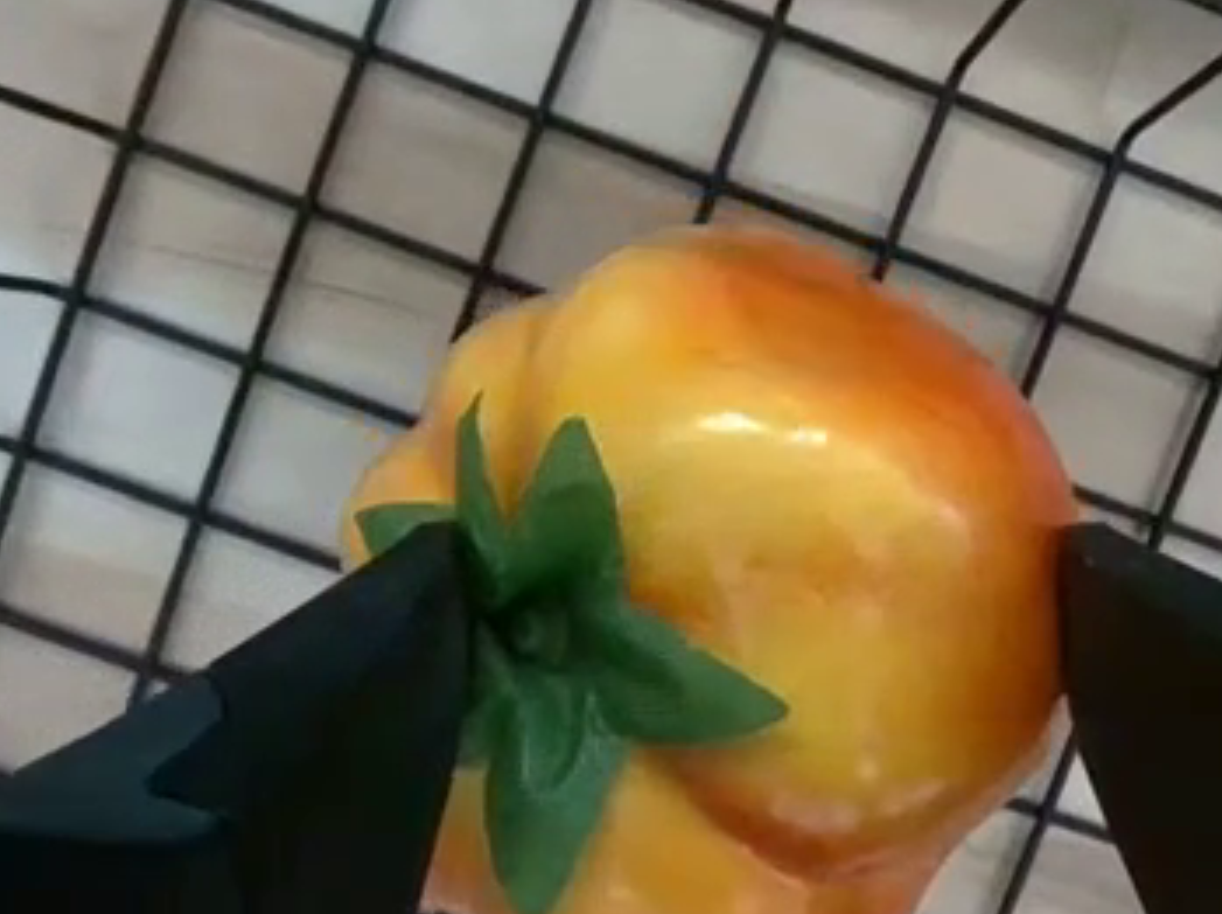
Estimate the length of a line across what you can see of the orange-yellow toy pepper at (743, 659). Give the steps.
True size ≈ 6.4 cm
Endpoints: (425, 417), (966, 828)
Size in pixels = √((966 − 425)² + (828 − 417)²) = 679 px
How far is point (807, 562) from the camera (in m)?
0.10
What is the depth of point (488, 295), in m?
0.17
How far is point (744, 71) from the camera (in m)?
0.17
